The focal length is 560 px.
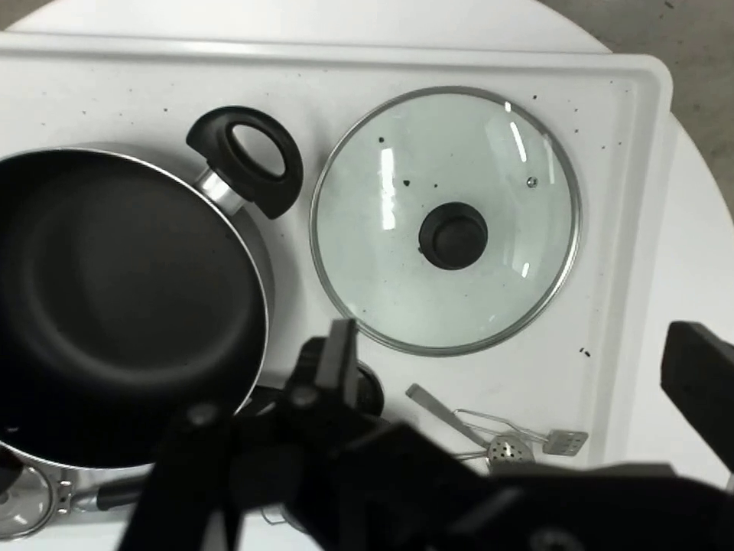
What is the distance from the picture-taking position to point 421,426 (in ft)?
1.896

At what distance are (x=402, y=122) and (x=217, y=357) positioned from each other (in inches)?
10.87

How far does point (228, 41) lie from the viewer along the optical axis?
1.531 feet

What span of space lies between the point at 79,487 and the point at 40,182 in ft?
0.990

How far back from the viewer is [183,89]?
477 mm

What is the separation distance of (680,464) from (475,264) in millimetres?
346

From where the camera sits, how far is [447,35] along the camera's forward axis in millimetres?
474

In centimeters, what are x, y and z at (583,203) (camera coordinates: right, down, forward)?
(20.5, -6.8, 51.8)

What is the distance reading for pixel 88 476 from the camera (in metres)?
0.565

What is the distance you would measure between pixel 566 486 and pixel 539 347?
19.24 inches

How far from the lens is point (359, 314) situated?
1.754 feet

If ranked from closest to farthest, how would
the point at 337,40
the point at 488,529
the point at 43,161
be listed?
the point at 488,529, the point at 43,161, the point at 337,40

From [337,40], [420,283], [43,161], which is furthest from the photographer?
[420,283]

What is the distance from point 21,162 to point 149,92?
0.118 metres

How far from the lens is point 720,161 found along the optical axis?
1.336 metres

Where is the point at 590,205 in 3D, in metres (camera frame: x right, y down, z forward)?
(0.212, -0.066, 0.520)

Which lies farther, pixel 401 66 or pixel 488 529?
pixel 401 66

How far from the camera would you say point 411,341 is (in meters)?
0.544

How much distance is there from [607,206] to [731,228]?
5.15 inches

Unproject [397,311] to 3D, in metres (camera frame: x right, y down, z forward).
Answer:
(0.029, 0.034, 0.535)

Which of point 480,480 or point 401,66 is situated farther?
point 401,66

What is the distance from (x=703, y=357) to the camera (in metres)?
0.136
